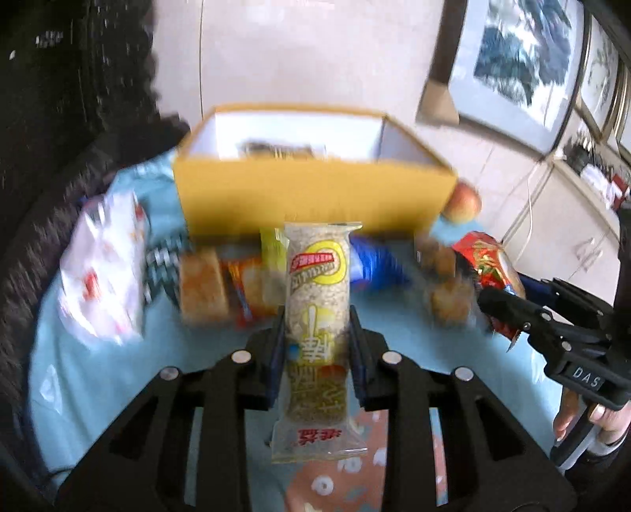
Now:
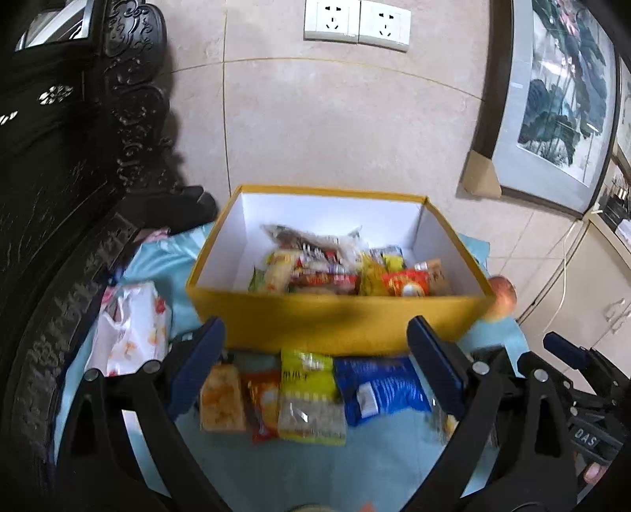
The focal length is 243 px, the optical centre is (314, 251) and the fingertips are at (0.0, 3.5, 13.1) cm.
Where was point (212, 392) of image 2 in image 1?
[193, 277]
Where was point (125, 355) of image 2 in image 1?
[104, 255]
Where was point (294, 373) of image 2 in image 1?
[274, 247]
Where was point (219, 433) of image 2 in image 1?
[202, 325]
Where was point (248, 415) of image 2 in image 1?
[230, 300]
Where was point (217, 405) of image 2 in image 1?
[198, 292]
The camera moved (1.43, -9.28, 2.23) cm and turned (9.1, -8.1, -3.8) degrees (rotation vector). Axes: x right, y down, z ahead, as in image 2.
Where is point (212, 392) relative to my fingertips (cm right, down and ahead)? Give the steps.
In image 1: (193, 277)
Lens distortion: too large to triangulate
Estimated depth ≈ 20.6 cm
Right of the camera ≈ -10.6 cm
Down from the camera ≈ 14.7 cm
From the fingertips = (right, down, depth) - fingertips = (-10.6, 14.7, 20.6) - (0.0, 3.5, 13.1) = (-10.6, 11.2, 7.5) cm
Between the fingers? no
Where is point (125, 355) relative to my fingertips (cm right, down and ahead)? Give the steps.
In image 1: (104, 255)
Lens distortion: too large to triangulate
Estimated depth ≈ 18.6 cm
Right of the camera ≈ -20.6 cm
Down from the camera ≈ 11.4 cm
From the fingertips = (right, down, depth) - fingertips = (-20.6, 11.4, 18.6) - (0.0, 3.5, 13.1) = (-20.6, 7.9, 5.5) cm
Between the fingers? no
